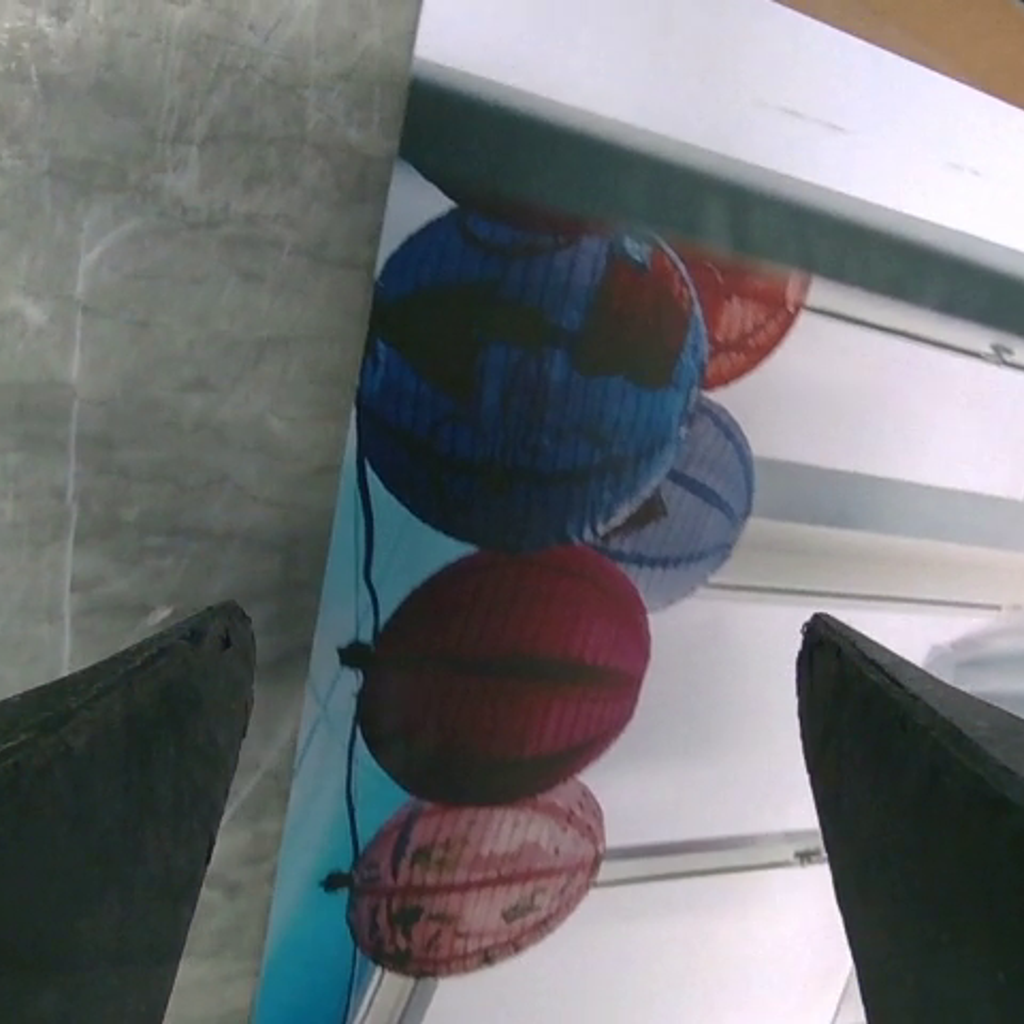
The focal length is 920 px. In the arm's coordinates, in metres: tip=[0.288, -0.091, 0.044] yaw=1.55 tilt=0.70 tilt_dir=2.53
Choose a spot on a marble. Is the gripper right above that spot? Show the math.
Marble: at (20, 203)
Spot straight below the gripper: (455, 557)
Error right in the image: about -0.064 m
Error up in the image: about 0.065 m
Image right, in the arm's axes = (cos(yaw), sin(yaw)) = (cos(1.55), sin(1.55)) = (0.021, 1.000)
Image up, in the arm's axes = (-sin(yaw), cos(yaw)) = (-1.000, 0.021)
Move = error right * image right + error up * image up = -0.064 * (0.021, 1.000) + 0.065 * (-1.000, 0.021) = (-0.066, -0.063) m
New position = tip + move = (0.288, -0.091) + (-0.066, -0.063) = (0.222, -0.154) m
Length of the move = sqrt((-0.066)^2 + (-0.063)^2) = 0.091 m
Lined up (within 0.02 m)? 0.091 >= 0.02, so no
